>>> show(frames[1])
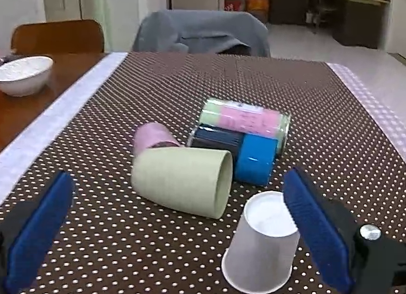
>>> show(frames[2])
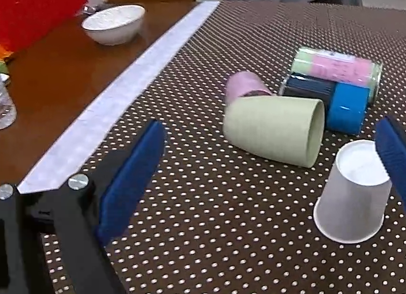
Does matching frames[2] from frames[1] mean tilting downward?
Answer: Yes
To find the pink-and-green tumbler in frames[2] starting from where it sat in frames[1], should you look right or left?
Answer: Right
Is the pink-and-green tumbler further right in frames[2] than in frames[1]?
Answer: Yes
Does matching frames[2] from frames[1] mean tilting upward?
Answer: No
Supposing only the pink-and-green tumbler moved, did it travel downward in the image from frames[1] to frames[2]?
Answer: No
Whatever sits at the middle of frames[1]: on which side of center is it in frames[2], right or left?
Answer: Right
